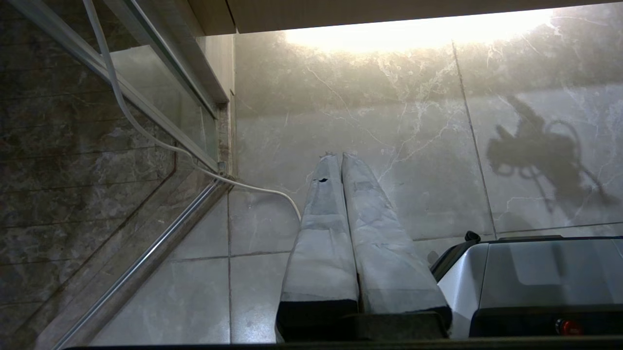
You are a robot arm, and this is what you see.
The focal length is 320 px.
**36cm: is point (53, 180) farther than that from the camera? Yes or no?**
yes

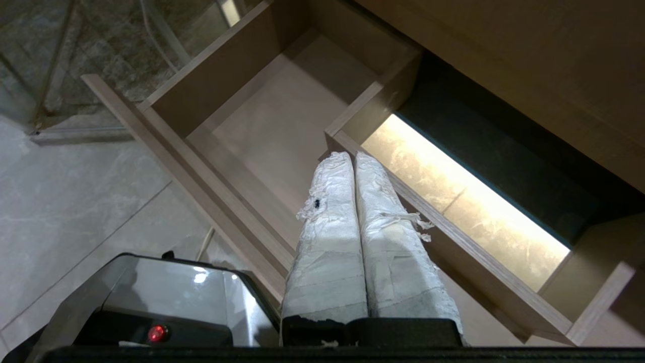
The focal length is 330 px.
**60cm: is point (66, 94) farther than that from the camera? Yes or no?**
yes

